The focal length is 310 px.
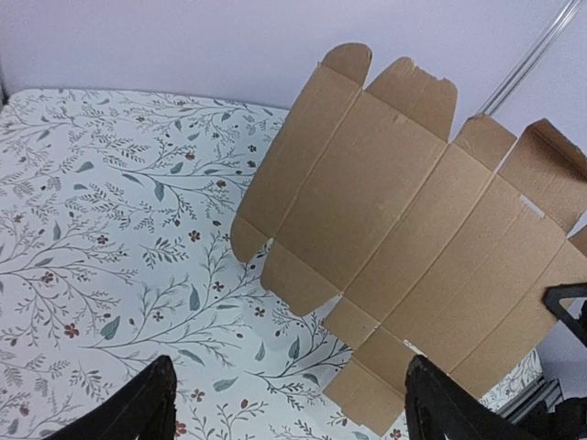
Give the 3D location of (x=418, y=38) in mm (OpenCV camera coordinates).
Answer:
(275, -382, 561)

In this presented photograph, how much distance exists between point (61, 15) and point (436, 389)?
2.151 ft

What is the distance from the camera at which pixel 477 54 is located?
23.86 inches

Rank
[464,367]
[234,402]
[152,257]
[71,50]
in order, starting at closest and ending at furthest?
1. [464,367]
2. [234,402]
3. [152,257]
4. [71,50]

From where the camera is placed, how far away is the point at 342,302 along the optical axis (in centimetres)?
28.9

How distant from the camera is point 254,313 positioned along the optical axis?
1.264 ft

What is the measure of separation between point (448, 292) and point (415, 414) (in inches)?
7.37

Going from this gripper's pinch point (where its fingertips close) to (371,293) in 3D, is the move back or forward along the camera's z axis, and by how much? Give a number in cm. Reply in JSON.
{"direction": "forward", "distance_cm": 18.3}

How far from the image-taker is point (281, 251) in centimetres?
31.0

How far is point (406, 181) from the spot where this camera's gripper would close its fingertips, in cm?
20.3

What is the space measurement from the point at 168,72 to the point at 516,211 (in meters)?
0.60

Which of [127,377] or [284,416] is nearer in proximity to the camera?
[127,377]

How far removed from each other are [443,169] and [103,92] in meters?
0.60

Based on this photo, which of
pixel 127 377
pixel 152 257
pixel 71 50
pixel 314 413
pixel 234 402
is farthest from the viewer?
pixel 71 50

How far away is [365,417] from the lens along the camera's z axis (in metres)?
0.29

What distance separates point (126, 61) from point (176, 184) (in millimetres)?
280

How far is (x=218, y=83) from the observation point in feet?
1.91

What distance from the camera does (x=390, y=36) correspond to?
552mm

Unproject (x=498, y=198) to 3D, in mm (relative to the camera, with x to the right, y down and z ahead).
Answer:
(170, -14, 218)

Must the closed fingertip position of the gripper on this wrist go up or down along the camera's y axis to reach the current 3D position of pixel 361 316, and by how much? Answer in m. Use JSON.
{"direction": "down", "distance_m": 0.044}

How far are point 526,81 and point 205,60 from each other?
82.2 centimetres

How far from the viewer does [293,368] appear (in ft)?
1.18

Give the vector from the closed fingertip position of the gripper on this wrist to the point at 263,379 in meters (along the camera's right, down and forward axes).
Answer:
(-0.033, 0.145, 0.246)

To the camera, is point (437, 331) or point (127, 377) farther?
point (127, 377)

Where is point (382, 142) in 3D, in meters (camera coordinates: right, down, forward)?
(0.079, -0.062, 0.256)

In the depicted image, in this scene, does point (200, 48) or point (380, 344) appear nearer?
point (380, 344)

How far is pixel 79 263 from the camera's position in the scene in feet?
1.08
